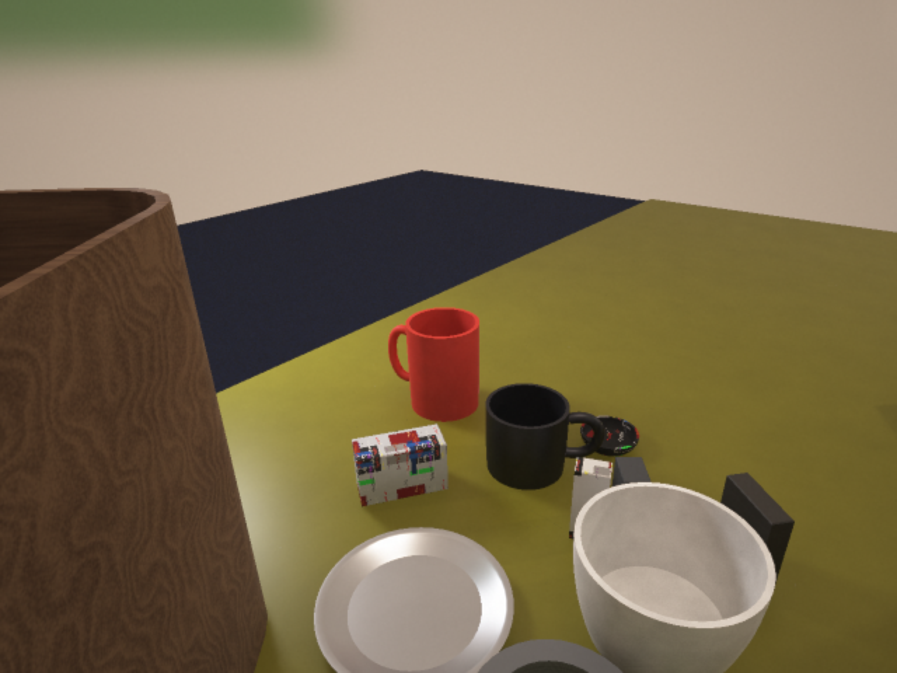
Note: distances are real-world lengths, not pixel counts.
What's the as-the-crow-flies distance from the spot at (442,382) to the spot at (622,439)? ~7 in.
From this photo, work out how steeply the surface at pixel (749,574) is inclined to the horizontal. ~84 degrees.
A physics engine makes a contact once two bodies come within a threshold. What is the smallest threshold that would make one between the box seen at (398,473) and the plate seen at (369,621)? ~2 in.
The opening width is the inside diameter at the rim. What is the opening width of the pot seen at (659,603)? ~4 in.
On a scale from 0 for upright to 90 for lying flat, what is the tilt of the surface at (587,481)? ~1 degree.
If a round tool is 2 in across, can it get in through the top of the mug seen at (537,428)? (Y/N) Y.
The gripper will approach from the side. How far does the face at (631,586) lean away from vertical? ~90 degrees.
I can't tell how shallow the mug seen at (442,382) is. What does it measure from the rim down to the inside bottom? ~4 in.
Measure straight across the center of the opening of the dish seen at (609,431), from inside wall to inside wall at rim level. ~2 in.
